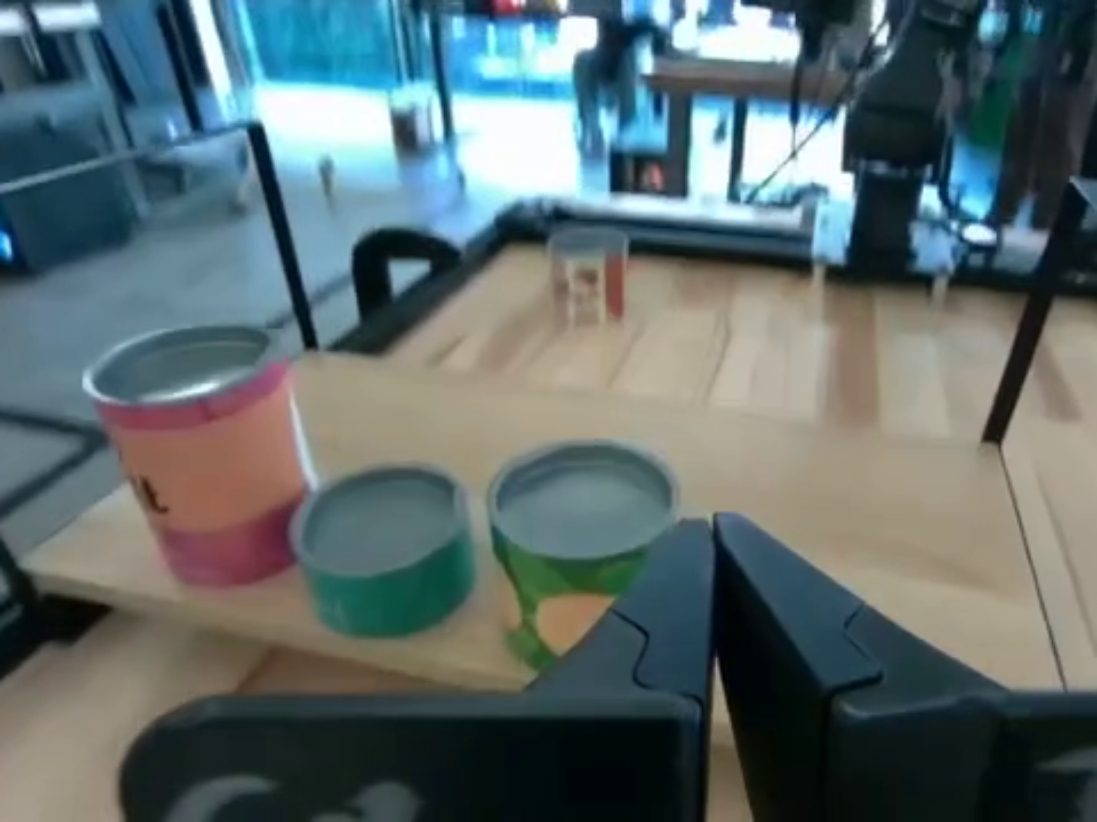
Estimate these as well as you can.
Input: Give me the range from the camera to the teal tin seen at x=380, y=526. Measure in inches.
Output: Approx. 11.1 in.
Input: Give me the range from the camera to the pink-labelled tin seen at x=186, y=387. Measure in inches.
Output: Approx. 10.6 in.
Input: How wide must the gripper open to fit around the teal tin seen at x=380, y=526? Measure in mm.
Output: Approx. 58 mm.
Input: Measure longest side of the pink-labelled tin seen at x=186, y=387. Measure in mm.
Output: Approx. 102 mm.
